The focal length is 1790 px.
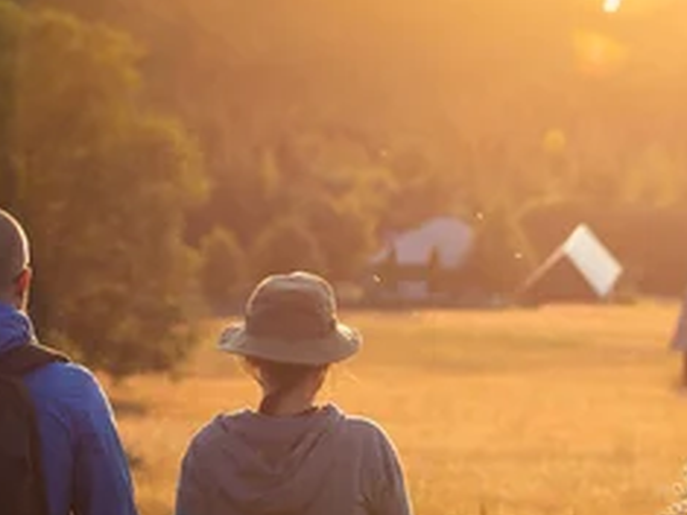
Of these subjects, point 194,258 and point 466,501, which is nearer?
point 466,501

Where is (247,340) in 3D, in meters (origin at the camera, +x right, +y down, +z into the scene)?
(-0.27, 0.23, 5.06)

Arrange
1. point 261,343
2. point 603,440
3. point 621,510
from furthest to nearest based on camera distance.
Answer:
point 603,440, point 621,510, point 261,343

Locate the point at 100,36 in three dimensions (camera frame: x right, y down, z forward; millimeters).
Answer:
(-5684, -5180, 43054)

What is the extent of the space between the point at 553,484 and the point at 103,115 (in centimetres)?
1813

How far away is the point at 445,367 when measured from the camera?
62985 millimetres

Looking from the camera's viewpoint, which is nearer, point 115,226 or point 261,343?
point 261,343

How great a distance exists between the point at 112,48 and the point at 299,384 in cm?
3836

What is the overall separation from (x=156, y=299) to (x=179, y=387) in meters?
11.6

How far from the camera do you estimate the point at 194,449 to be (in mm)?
5133

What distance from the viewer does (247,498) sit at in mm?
5029

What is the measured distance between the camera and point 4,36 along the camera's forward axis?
4211 cm

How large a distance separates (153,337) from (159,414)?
8.94ft

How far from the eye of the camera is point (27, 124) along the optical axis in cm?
4150

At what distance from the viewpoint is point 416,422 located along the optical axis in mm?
41858

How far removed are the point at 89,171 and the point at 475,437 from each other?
11.0 meters

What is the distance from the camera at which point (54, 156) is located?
136 ft

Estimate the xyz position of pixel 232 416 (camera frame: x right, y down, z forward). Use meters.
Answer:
(-0.32, 0.45, 5.13)

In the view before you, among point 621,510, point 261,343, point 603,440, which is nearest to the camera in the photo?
point 261,343

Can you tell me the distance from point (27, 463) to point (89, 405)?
0.27m

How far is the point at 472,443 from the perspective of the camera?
36582mm

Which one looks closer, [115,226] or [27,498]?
[27,498]

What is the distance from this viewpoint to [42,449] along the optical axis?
520cm
